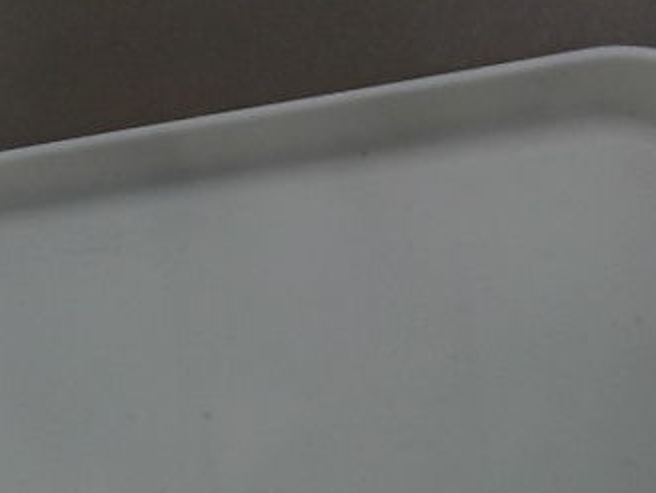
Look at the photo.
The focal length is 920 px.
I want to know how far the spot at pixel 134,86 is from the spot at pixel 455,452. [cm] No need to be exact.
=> Approximately 12 cm.
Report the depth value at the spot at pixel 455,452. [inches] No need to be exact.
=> Approximately 7 in.
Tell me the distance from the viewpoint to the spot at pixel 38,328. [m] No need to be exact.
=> Approximately 0.22 m.
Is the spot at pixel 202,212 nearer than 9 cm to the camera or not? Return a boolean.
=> False
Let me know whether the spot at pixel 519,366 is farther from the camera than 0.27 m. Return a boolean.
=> False
